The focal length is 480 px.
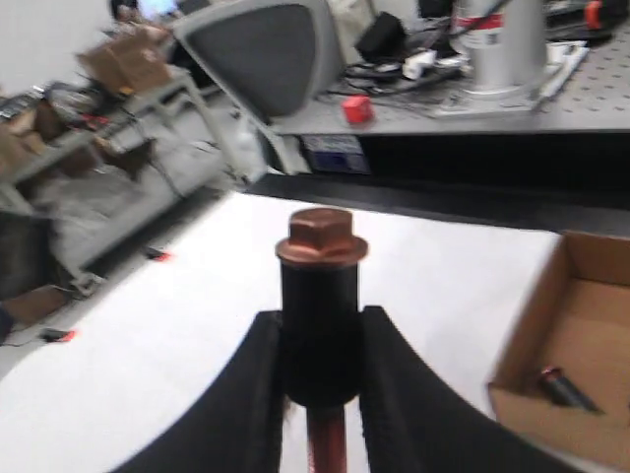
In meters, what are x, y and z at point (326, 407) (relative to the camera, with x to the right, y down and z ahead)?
(0.001, 0.043, 0.109)

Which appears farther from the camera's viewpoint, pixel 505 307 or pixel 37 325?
pixel 37 325

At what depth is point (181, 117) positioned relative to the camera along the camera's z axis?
2.84 meters

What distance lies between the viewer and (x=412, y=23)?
3.008 feet

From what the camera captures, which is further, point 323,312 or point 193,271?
point 193,271

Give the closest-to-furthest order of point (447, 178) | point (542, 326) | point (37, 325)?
point (542, 326) → point (447, 178) → point (37, 325)

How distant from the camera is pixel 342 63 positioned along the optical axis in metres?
1.11

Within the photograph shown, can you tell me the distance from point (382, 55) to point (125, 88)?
61.57 inches

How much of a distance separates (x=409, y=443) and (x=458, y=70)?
0.64 m

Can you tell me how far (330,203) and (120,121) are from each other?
5.539 feet

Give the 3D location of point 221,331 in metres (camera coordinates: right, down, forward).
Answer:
(-0.110, 0.129, 0.537)

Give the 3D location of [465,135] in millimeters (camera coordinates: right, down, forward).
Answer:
(168, -93, 563)

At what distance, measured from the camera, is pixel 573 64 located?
1.913 ft

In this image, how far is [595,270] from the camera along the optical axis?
0.39 m

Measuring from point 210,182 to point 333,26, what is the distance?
5.298ft

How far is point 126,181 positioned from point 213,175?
1.320 ft

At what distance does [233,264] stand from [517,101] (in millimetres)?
401

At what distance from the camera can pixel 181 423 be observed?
0.08 m

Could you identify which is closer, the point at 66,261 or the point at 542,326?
the point at 542,326

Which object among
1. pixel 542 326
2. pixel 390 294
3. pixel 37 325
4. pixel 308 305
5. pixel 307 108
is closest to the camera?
pixel 308 305

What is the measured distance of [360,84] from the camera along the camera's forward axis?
31.63 inches

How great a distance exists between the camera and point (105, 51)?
6.535 feet

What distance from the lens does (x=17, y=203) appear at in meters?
1.86
